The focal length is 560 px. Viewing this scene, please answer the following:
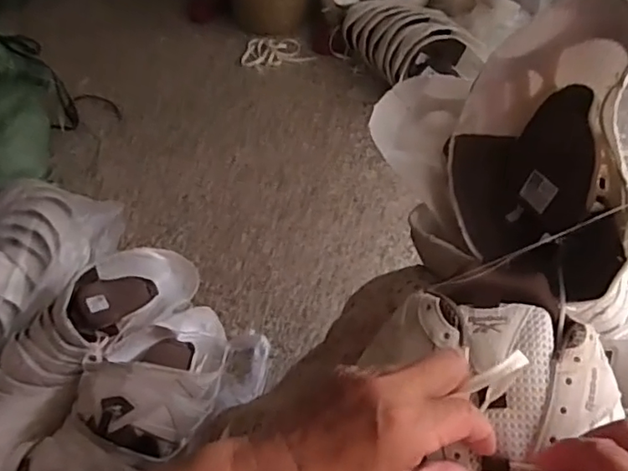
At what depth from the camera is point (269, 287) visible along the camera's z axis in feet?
3.12

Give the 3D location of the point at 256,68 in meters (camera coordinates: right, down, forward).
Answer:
(-0.131, -0.383, 1.289)

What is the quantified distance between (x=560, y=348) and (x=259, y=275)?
0.69m

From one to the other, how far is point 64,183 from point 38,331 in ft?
1.32

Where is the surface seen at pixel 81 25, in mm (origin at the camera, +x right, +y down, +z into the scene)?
(-574, -519, 1411)

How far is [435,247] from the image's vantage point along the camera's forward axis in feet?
1.39

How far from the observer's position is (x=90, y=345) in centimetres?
76.7

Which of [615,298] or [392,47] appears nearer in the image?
[615,298]

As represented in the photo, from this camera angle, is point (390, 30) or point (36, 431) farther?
point (390, 30)

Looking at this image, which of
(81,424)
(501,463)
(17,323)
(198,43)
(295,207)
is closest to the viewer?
(501,463)

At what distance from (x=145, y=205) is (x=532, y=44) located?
0.84 metres

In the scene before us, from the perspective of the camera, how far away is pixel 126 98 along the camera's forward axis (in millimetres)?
1250

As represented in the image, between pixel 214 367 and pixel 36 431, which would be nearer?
pixel 36 431

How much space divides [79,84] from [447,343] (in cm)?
118.4

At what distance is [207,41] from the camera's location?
1.37 meters

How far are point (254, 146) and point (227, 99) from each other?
171 mm

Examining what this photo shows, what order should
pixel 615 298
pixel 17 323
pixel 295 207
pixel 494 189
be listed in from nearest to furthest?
pixel 494 189, pixel 615 298, pixel 17 323, pixel 295 207

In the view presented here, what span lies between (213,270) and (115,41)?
737mm

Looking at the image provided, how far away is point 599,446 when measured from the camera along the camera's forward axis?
0.26m

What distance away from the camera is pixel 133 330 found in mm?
807

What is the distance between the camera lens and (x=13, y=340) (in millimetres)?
783

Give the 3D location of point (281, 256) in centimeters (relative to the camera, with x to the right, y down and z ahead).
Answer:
(-5.6, 3.7, 98.7)

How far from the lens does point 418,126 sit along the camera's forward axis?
483 millimetres
